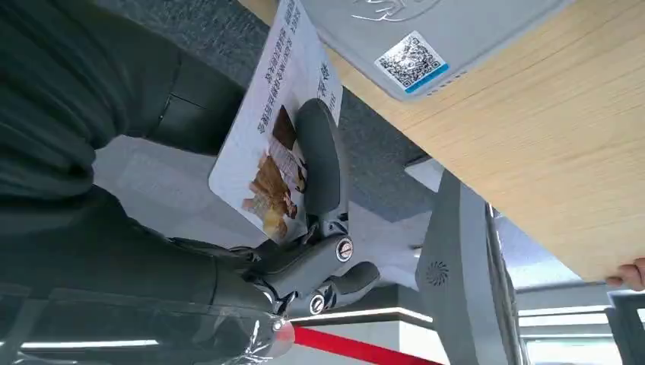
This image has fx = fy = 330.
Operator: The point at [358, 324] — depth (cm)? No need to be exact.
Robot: around 285cm
